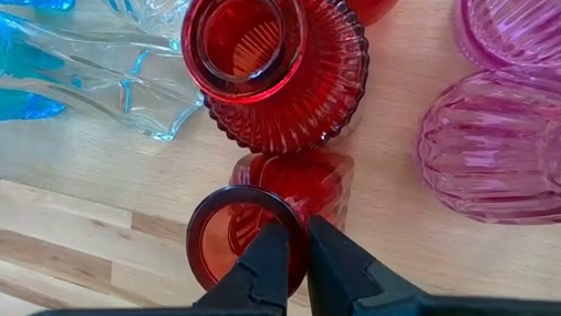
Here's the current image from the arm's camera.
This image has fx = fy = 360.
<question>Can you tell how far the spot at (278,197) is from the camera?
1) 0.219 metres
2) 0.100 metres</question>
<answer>2</answer>
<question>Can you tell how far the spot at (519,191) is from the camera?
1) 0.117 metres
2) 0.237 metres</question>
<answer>1</answer>
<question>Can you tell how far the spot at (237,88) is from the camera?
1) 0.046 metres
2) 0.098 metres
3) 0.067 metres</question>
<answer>2</answer>
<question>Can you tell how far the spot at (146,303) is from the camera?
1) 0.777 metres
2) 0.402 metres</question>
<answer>2</answer>
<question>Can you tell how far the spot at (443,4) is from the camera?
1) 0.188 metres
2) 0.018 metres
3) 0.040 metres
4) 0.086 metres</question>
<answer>1</answer>
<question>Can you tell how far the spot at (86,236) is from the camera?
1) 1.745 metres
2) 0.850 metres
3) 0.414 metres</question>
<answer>3</answer>
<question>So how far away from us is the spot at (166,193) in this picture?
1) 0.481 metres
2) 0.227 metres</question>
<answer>2</answer>
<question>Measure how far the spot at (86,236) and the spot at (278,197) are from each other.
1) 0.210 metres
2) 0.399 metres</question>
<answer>2</answer>
